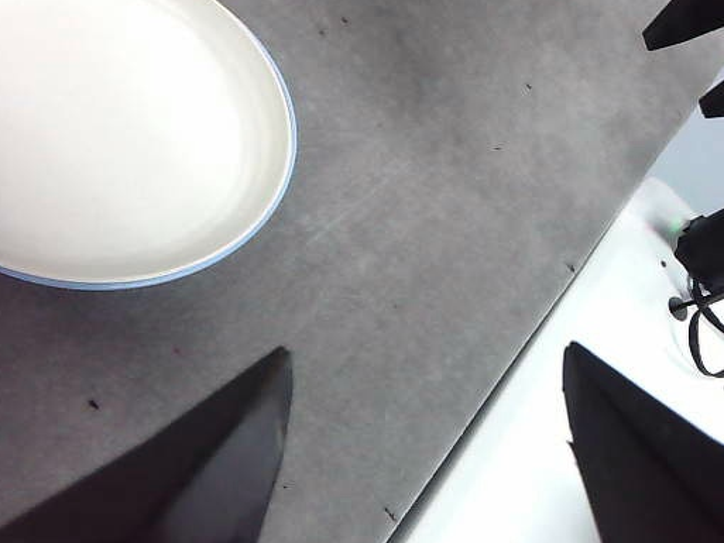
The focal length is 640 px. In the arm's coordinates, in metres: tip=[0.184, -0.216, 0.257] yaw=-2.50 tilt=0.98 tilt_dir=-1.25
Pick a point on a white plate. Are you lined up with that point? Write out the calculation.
White plate: pixel (131, 130)
Spot straight below the gripper: (225, 509)
Gap right in the picture ~ -0.081 m
Gap up in the picture ~ 0.166 m
Picture right, in the arm's axes = (cos(yaw), sin(yaw)) = (cos(-2.50), sin(-2.50)) = (-0.801, -0.598)
Picture up, in the arm's axes = (-sin(yaw), cos(yaw)) = (0.598, -0.801)
Move = gap right * picture right + gap up * picture up = -0.081 * (-0.801, -0.598) + 0.166 * (0.598, -0.801) = (0.164, -0.085) m
New position = tip + move = (0.184, -0.216) + (0.164, -0.085) = (0.348, -0.301) m
Distance to move = sqrt(0.164**2 + (-0.085)**2) = 0.185 m
Lined up (within 0.02 m)? 0.185 >= 0.02, so no
